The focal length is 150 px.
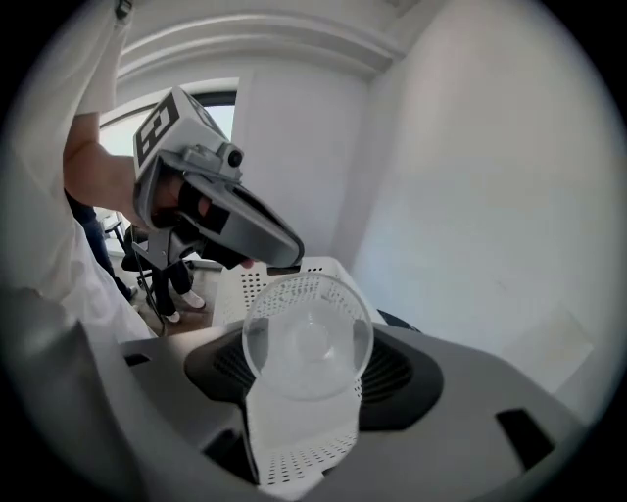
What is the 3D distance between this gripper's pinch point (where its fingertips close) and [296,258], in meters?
0.047

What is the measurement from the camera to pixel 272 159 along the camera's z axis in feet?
3.512

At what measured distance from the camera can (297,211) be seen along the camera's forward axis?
1349mm

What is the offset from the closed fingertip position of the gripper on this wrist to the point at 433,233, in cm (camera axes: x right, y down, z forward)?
(47.0, -11.4, 37.9)

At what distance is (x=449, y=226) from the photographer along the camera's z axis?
420mm

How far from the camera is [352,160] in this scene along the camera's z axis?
1171mm

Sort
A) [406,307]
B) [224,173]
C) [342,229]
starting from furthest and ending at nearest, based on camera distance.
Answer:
[342,229]
[406,307]
[224,173]

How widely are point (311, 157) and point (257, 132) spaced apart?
0.476 meters

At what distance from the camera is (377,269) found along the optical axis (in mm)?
826

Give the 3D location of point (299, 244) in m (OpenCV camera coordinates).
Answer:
(-0.012, -0.004, 0.111)

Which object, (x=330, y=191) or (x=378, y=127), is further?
(x=330, y=191)

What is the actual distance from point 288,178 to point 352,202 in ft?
1.886

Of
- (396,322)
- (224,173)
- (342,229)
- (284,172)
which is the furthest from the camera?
(342,229)

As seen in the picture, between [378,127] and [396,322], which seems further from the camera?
[378,127]

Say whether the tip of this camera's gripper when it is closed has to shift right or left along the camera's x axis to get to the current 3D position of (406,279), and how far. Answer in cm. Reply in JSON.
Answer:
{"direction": "right", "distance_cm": 42.3}

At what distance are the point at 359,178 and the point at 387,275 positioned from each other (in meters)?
0.779

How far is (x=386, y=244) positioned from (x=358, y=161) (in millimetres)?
776

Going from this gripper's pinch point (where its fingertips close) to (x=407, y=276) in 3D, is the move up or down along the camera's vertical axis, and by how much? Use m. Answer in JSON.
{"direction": "down", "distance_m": 0.068}

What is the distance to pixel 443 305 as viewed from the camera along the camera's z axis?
412 mm

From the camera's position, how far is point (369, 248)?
91.9 centimetres

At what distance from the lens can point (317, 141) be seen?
41.26 inches

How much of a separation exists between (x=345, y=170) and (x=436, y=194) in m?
0.916

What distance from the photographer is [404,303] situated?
60.0 cm

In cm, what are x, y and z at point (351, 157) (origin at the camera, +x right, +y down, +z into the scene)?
(31.8, -80.6, 115.6)

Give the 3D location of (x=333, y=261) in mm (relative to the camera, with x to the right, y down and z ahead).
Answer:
(45, 28, 349)

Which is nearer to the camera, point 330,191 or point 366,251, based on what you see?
point 366,251

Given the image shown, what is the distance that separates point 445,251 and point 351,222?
814mm
